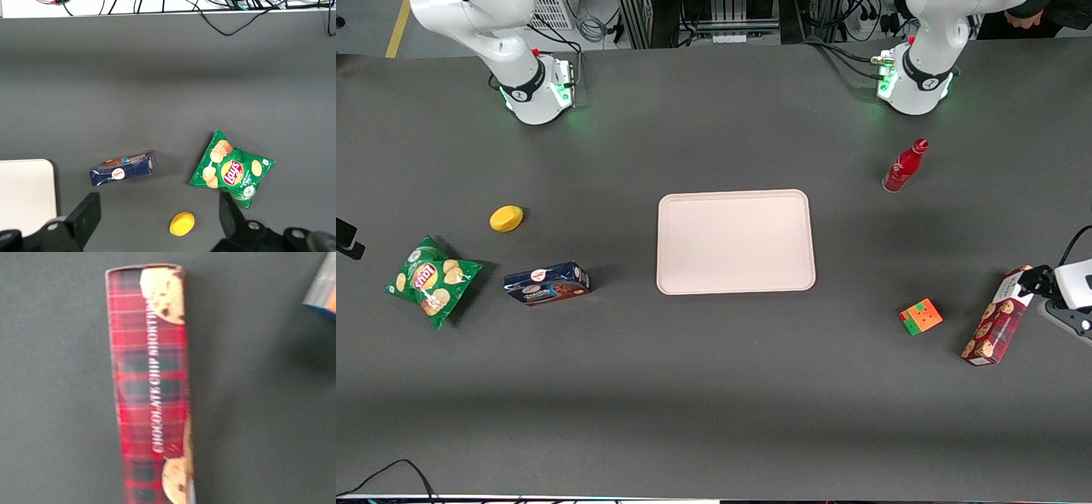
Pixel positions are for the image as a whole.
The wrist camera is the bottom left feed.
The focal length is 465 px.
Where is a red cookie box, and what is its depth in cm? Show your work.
Pixel: (156, 455)
Edges: (123, 463), (192, 460)
Span in pixels = sqrt((192 - 123)^2 + (463 - 460)^2) = 69 px
True span ≈ 3.9 cm
Distance from the camera = focal length * true span / span in pixels = 465 * 3.9 / 69 = 26.3 cm
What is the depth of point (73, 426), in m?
0.344
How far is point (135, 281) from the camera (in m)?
0.246
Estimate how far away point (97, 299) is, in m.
0.329
